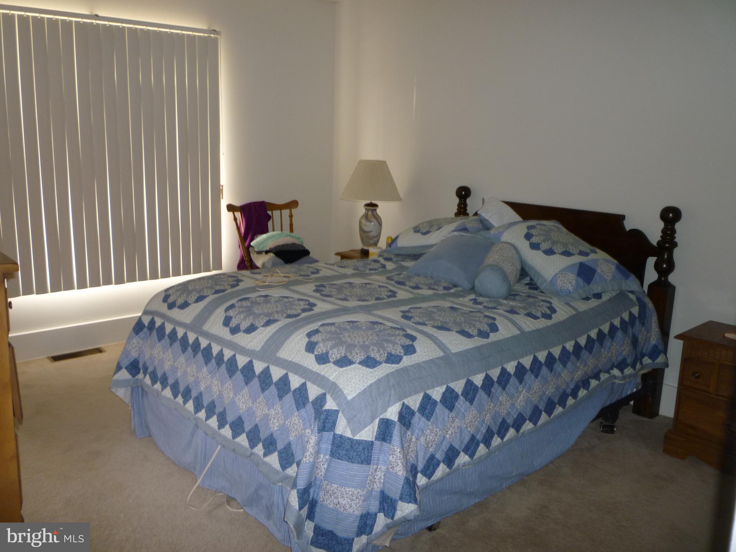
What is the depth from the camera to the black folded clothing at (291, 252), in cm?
387.9
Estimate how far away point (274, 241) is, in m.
4.071
